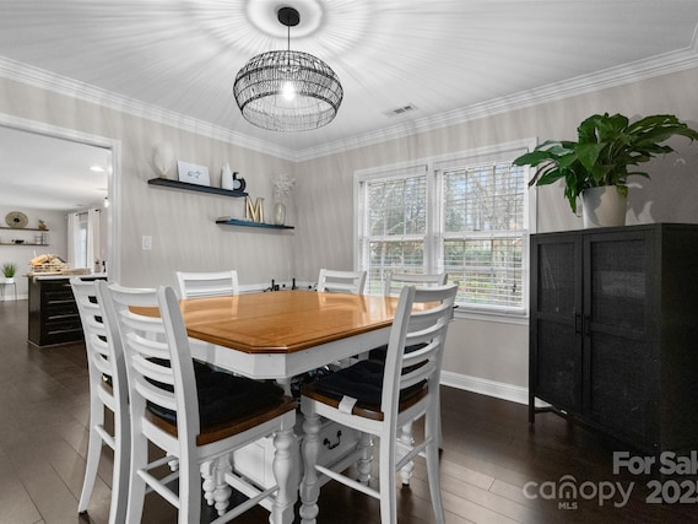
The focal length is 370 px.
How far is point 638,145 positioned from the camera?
6.78 feet

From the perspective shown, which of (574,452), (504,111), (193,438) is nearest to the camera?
(193,438)

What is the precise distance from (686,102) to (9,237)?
12.9m

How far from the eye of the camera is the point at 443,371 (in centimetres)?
337

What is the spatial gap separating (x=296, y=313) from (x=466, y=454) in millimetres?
1332

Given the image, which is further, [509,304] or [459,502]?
[509,304]

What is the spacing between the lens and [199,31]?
211cm

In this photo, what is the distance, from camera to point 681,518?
5.40 ft

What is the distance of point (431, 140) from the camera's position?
3449mm

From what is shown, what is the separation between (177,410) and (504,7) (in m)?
2.35

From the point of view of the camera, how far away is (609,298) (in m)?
2.08

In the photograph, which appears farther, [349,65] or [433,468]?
[349,65]

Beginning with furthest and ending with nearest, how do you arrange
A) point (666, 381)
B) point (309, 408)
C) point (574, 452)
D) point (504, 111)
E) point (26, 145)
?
point (26, 145)
point (504, 111)
point (574, 452)
point (666, 381)
point (309, 408)

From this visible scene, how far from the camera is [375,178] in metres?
3.84

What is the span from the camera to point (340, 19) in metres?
2.00

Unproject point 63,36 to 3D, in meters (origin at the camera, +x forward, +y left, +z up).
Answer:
(2.15, 1.67, 1.32)

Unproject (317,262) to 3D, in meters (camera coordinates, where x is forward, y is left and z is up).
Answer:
(4.34, 0.38, 0.00)

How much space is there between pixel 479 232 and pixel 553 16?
1.62 metres

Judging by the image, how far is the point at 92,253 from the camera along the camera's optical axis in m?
9.28

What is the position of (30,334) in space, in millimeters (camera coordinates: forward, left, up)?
(4890, 4244, -962)

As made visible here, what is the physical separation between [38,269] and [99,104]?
485cm

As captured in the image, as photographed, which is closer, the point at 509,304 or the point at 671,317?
the point at 671,317

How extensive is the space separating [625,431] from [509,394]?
1036mm
